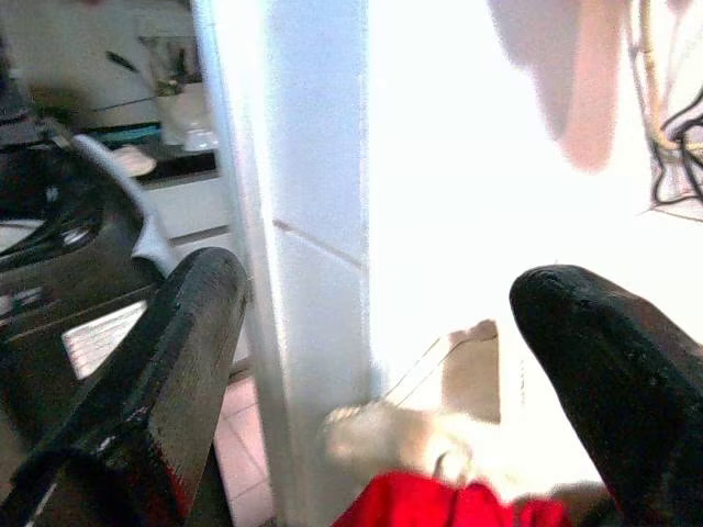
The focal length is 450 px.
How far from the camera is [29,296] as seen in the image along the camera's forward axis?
35.2 cm

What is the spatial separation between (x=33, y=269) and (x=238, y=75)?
0.22 metres

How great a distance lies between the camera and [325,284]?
306 mm

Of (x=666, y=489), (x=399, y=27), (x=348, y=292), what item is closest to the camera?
(x=666, y=489)

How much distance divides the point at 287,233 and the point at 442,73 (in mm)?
153

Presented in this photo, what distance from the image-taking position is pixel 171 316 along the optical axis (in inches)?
2.78

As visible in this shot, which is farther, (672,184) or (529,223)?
(672,184)

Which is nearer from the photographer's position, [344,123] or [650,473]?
[650,473]

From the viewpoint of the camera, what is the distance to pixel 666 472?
2.41 inches

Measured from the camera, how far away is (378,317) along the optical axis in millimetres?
287

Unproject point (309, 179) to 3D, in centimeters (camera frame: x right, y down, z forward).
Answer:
(-2.5, -5.1, 28.8)

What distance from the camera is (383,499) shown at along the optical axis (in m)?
0.20

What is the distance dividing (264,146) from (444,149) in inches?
5.09

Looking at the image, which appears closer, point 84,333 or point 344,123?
point 344,123

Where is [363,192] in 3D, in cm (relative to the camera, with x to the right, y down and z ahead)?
(0.8, -3.7, 24.9)

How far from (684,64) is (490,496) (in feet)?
1.37

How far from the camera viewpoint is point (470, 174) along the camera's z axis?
292 millimetres

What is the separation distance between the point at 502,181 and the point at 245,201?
0.19 m

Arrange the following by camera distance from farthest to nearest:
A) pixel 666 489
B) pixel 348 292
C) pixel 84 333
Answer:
pixel 84 333 → pixel 348 292 → pixel 666 489

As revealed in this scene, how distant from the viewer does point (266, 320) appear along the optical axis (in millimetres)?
397

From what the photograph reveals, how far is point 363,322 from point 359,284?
0.03 m

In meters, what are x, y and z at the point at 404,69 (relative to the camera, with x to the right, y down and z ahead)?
(0.030, -0.098, 0.232)

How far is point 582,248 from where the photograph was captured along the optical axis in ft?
1.40
